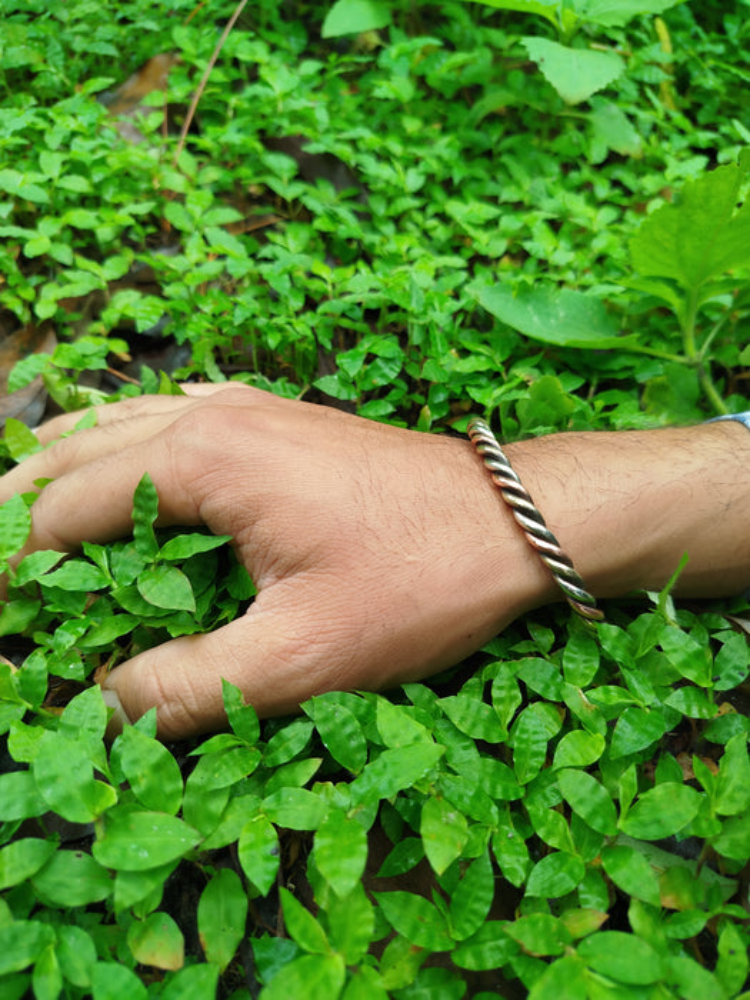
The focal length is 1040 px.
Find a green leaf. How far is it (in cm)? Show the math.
Position in the image: (555, 316)
Edges: (476, 295), (635, 339)
Apparent size = √((635 - 476)² + (339 - 295)²) = 165 px
Actual size ≈ 5.7 cm
Depth = focal length · actual size / apparent size = 1040 · 5.7 / 165 = 35.9 cm
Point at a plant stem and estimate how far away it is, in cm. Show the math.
Position in the image: (699, 355)
Edges: (690, 289), (719, 413)
Apparent size = √((719 - 690)² + (413 - 289)²) = 127 px
Actual size ≈ 4.3 cm
Depth = focal length · actual size / apparent size = 1040 · 4.3 / 127 = 35.2 cm
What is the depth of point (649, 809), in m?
0.241
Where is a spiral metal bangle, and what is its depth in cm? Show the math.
Position in the image: (532, 522)
Edges: (470, 420), (593, 622)
Apparent size = √((593 - 470)² + (622 - 420)²) = 237 px
Actual size ≈ 6.3 cm
Depth = focal length · actual size / apparent size = 1040 · 6.3 / 237 = 27.6 cm
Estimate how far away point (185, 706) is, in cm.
25.7
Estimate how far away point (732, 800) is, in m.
0.243
